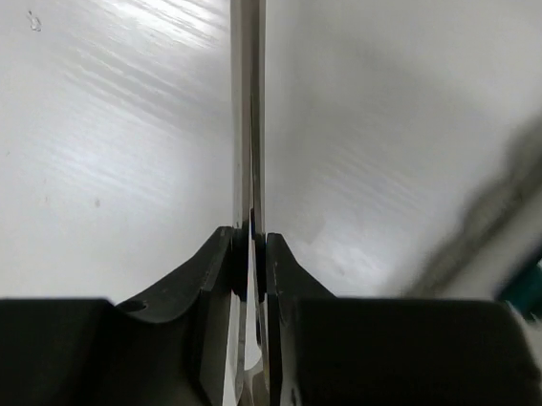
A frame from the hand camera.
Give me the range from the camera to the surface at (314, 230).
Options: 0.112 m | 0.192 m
0.192 m
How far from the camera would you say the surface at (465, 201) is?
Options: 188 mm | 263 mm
188 mm
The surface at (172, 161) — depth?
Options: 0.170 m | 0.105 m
0.170 m
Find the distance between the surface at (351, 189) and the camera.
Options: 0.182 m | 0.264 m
0.182 m
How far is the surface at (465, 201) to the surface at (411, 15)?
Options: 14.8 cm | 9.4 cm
9.4 cm
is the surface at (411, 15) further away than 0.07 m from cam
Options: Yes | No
Yes
